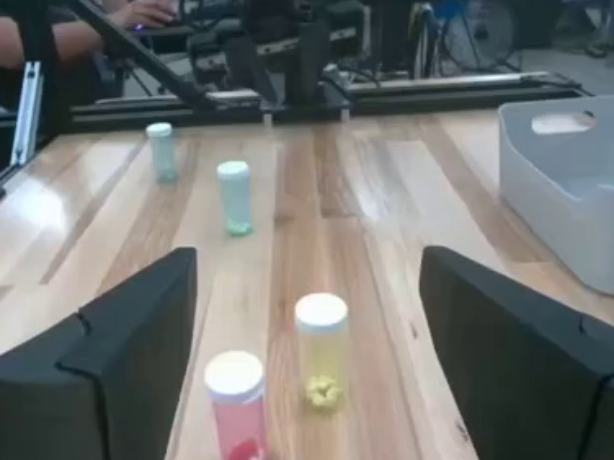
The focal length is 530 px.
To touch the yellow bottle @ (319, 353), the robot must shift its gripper 0.8 inches to the right, 5.0 inches down and 5.0 inches forward.
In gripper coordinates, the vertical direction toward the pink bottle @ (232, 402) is down.
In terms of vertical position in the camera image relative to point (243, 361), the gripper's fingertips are further up.
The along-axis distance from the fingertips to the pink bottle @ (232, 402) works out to 3.3 inches.
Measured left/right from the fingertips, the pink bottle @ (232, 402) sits 0.9 inches to the left.
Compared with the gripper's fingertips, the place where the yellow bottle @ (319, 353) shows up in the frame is lower.
